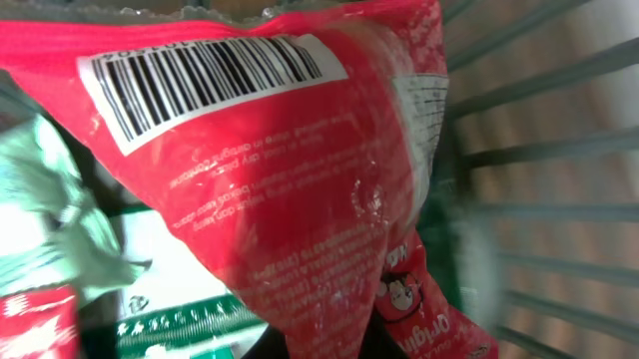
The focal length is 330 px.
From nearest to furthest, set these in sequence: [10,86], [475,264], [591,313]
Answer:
1. [10,86]
2. [591,313]
3. [475,264]

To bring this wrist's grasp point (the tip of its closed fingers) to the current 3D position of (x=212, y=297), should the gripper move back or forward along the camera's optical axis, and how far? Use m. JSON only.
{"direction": "forward", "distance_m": 0.069}

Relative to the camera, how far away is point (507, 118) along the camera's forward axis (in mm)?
186

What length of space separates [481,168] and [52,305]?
0.233 metres

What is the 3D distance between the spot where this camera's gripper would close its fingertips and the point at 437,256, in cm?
14.4

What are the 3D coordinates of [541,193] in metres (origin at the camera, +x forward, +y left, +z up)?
(0.184, -0.126, -0.008)

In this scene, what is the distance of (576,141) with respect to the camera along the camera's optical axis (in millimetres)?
159

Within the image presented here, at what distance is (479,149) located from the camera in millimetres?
210

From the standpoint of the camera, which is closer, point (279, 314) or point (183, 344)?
point (279, 314)

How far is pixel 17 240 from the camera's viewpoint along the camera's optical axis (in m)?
0.123

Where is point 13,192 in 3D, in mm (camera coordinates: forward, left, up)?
(126, 121, -5)

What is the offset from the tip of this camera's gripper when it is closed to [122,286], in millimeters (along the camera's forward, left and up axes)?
(45, 86, -13)

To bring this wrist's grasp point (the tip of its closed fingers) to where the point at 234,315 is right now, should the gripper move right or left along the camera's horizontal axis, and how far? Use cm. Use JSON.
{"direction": "left", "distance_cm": 4.4}

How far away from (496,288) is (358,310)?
20.4 cm

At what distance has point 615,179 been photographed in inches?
5.92

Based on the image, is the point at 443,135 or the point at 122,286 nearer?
the point at 122,286

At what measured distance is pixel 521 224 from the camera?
0.202 m

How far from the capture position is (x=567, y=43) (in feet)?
0.481

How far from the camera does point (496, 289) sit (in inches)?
8.92

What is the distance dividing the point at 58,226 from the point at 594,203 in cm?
24.6

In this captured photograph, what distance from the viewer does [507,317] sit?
0.734 feet

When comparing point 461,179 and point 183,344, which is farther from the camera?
point 461,179

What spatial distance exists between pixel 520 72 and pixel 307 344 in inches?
6.90

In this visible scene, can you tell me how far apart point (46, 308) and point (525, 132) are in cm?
23.7

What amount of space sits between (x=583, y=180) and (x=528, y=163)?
28mm

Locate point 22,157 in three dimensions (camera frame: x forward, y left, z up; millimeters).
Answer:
(131, 123, 9)

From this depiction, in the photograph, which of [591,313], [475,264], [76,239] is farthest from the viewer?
[475,264]
